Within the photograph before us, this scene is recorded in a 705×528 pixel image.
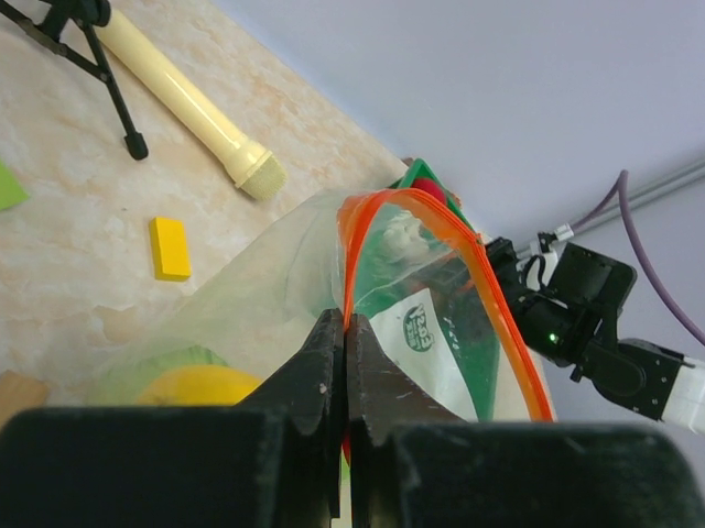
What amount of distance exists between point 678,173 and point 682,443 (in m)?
0.492

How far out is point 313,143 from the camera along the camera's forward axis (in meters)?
0.633

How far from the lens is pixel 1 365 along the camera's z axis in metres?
0.265

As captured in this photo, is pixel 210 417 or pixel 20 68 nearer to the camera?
pixel 210 417

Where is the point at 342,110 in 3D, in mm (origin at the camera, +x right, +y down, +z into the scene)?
(-17, -238, 737)

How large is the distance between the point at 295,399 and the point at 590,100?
854 mm

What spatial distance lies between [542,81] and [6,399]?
2.560ft

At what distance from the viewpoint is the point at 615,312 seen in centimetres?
44.8

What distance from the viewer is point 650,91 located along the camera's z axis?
771 millimetres

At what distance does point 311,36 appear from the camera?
0.671m

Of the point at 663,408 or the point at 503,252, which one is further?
the point at 503,252

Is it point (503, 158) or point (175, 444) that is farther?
point (503, 158)

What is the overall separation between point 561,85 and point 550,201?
279 mm

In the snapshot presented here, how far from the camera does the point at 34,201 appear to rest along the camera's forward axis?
12.56 inches

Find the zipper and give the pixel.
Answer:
(486, 297)

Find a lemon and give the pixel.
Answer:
(194, 385)

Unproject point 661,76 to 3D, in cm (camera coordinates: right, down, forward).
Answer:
(48.6, -29.5, 74.9)

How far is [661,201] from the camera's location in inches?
36.63

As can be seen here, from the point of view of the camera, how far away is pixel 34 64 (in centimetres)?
36.5
